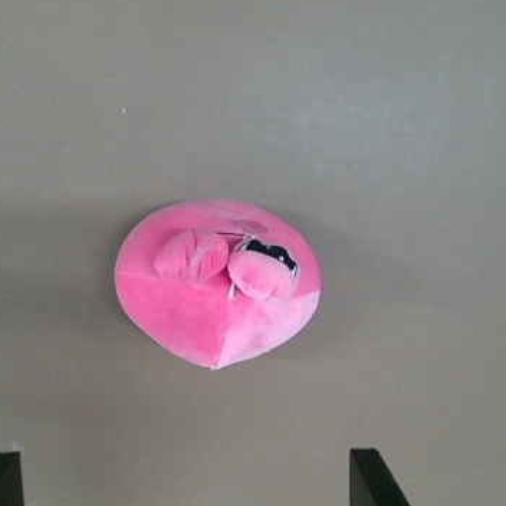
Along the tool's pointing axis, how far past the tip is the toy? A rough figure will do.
273mm
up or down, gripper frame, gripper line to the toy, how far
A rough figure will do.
5mm up
